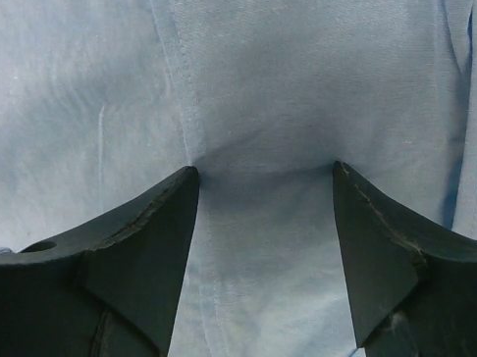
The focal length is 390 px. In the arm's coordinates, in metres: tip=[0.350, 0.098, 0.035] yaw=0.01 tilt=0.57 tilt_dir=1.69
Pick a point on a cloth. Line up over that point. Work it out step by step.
Cloth: pixel (255, 35)
Where the gripper would land: (265, 171)
Offset right in the image ≈ -0.002 m
Offset up in the image ≈ 0.052 m
Image right, in the arm's axes = (cos(yaw), sin(yaw)) = (cos(0.01), sin(0.01)) = (1.000, 0.010)
Image up, in the arm's axes = (-sin(yaw), cos(yaw)) = (-0.010, 1.000)
Move = offset right × image right + offset up × image up = -0.002 × (1.000, 0.010) + 0.052 × (-0.010, 1.000) = (-0.003, 0.052) m
Goal = tip + move = (0.350, 0.098) + (-0.003, 0.052) = (0.347, 0.150) m
Length of the move = √((-0.003)² + 0.052²) = 0.052 m
Already lined up (within 0.02 m)? 0.052 ≥ 0.02, so no
